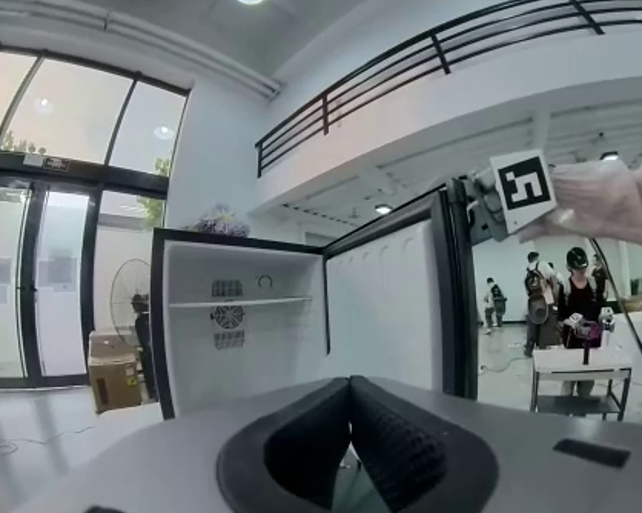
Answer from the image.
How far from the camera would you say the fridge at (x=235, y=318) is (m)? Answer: 0.65
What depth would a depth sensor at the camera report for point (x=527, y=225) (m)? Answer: 0.20
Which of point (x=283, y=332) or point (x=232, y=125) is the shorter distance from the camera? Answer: point (x=283, y=332)
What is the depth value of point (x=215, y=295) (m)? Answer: 0.64
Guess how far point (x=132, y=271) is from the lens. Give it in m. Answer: 2.24
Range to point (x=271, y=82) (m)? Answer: 3.75
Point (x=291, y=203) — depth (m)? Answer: 4.16
